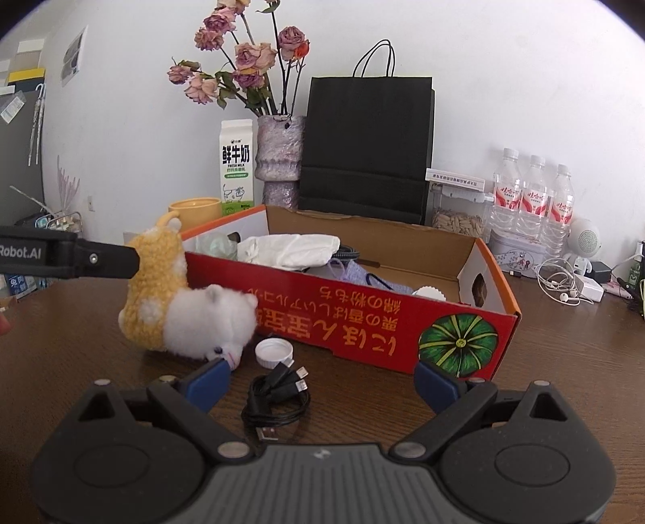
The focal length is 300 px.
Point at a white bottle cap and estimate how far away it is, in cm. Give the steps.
Location: (274, 352)
Opposite edges: (255, 353), (292, 352)
Size in the image = √((292 - 255)² + (353 - 352)²) = 37 px
True size ≈ 3.0 cm
Depth = focal length · true size / size in the image = 300 · 3.0 / 37 = 24.3 cm
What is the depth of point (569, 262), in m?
0.48
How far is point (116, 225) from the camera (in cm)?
114.7
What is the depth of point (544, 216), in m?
0.47
